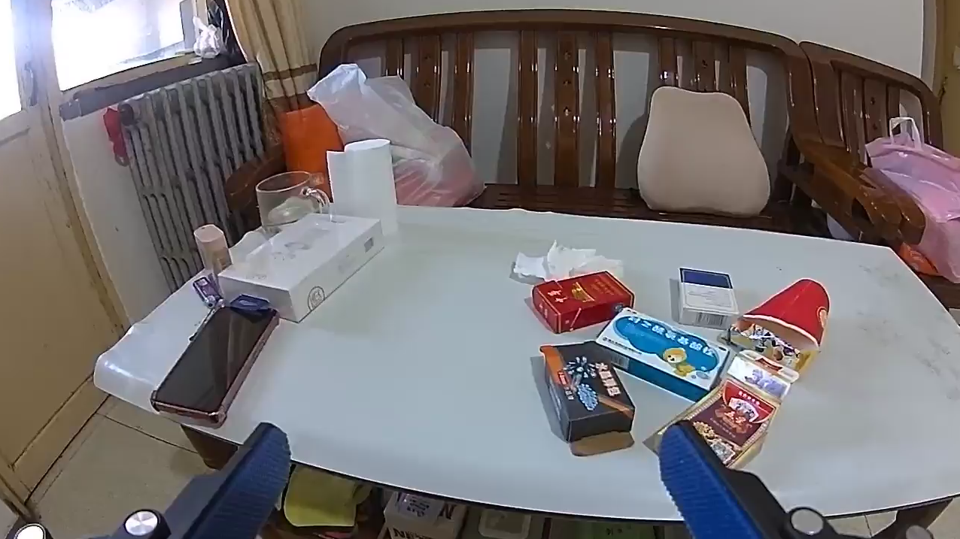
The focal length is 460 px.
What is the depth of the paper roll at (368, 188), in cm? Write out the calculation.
Physical size ≈ 8.4 cm
Edge pixels: (332, 191), (394, 186)
Apparent size = √((394 − 332)² + (191 − 186)²) = 62 px
Distance = focal length × physical size / apparent size = 460 × 8.4 / 62 = 62.3 cm
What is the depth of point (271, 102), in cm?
125.2
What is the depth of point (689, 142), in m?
1.15
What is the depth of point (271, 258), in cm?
49.7
